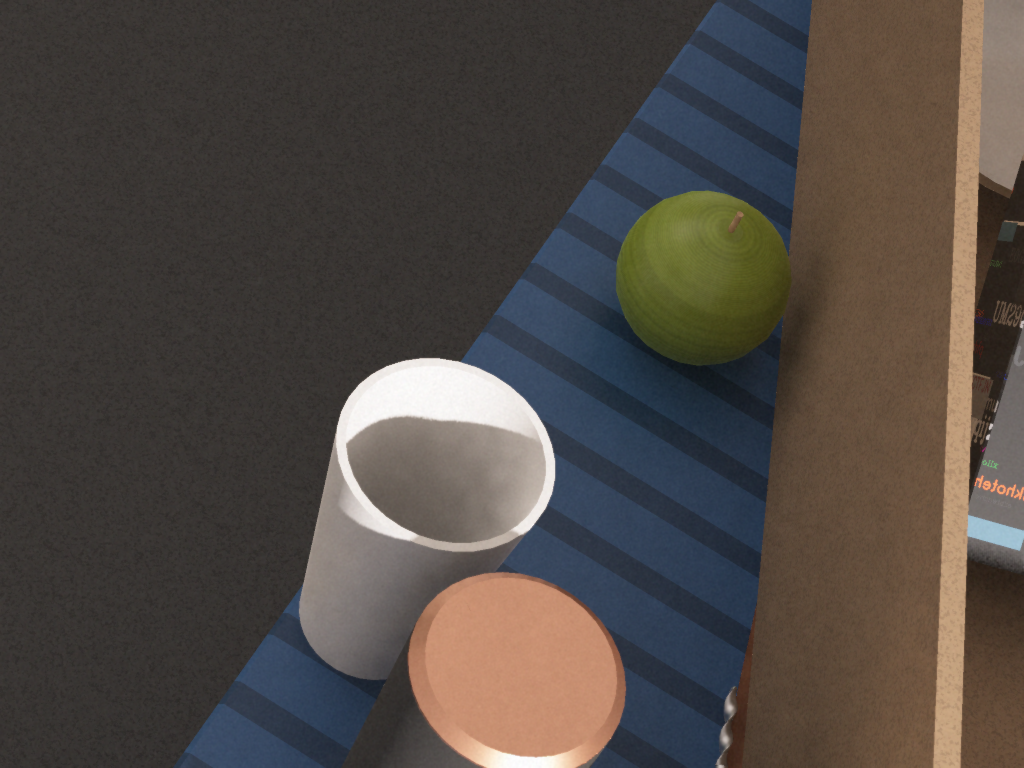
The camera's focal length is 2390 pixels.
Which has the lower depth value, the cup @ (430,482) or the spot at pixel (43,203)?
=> Should be the cup @ (430,482).
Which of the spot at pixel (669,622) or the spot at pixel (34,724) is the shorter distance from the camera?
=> It looks like the spot at pixel (669,622) is nearer.
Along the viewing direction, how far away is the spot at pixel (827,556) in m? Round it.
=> About 0.81m from the camera.
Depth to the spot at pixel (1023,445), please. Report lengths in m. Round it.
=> Looks like 0.86m.
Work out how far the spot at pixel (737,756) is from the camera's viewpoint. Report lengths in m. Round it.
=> Looks like 0.84m.
